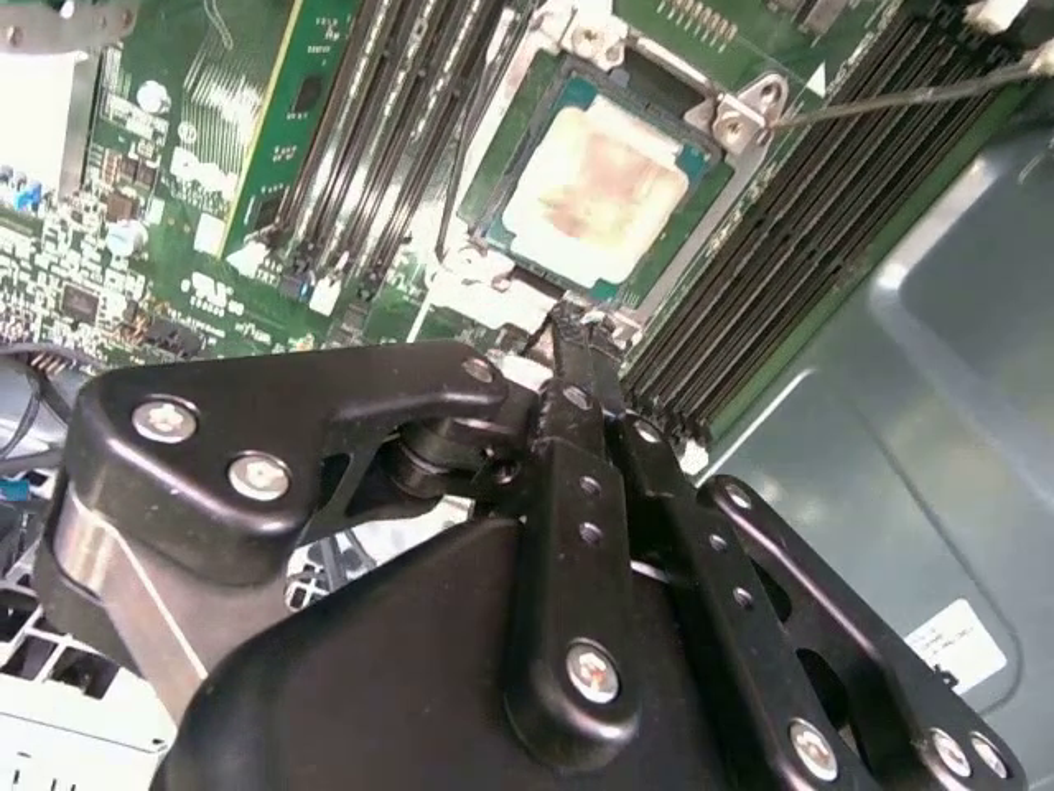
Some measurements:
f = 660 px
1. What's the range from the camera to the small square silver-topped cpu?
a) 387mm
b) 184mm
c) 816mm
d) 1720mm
b
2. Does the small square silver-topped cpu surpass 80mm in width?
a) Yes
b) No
b
